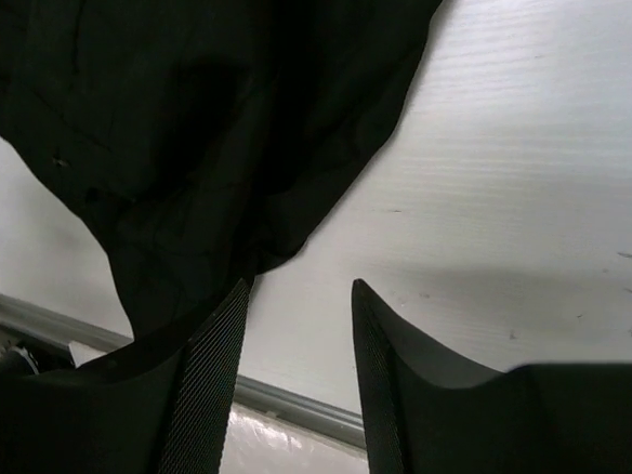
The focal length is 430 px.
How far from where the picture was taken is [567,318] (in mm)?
209

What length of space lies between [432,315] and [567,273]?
75 mm

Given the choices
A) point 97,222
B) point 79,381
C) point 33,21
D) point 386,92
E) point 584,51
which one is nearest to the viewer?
point 79,381

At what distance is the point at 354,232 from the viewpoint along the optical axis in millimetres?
252

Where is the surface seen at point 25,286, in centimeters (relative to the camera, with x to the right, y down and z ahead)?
(-35.0, 5.9, 50.4)

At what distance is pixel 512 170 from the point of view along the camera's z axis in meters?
0.198

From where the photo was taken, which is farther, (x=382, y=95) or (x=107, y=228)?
(x=107, y=228)

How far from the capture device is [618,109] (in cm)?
17.0

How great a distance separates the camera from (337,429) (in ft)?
1.051

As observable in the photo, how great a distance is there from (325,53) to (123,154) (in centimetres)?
13.1

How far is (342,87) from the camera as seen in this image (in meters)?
0.213

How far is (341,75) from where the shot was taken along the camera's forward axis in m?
0.210

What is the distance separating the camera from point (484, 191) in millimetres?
208

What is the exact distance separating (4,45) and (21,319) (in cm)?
36.7

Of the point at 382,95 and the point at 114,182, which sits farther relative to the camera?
the point at 114,182

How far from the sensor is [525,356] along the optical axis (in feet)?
0.744

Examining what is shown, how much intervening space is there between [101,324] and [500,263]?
1.316 ft

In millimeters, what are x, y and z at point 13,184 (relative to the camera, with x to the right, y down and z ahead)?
(-310, -54, 429)

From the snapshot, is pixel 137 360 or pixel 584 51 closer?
pixel 137 360

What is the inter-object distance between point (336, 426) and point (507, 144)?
23.7 centimetres

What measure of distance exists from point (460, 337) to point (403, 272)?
4.9 centimetres

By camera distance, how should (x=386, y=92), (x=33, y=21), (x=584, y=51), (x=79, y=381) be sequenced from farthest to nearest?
(x=33, y=21)
(x=386, y=92)
(x=584, y=51)
(x=79, y=381)

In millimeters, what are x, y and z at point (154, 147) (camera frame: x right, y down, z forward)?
(-92, -51, 240)
